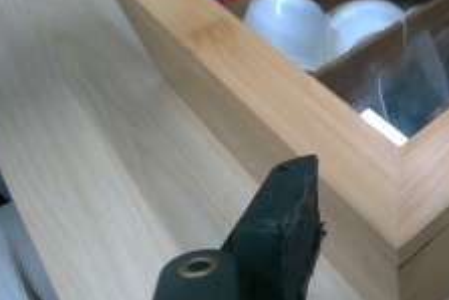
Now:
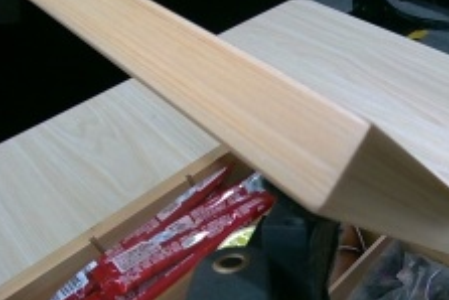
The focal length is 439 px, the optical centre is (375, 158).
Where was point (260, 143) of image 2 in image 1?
moved
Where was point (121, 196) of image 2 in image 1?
out of view
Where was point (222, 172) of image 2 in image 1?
out of view
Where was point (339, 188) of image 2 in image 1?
moved
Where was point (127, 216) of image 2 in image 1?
out of view
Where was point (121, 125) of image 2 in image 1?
out of view
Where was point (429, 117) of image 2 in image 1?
out of view
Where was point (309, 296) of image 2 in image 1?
on the gripper
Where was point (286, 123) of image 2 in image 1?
moved
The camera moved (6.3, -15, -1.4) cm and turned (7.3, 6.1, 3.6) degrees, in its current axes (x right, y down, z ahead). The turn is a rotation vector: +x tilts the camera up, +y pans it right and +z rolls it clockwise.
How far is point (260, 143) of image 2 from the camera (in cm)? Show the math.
In image 1: it moved, so can't triangulate
Estimated depth ≈ 6.7 cm
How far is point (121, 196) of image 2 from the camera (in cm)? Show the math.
In image 1: out of view, so can't triangulate
Estimated depth ≈ 39.7 cm
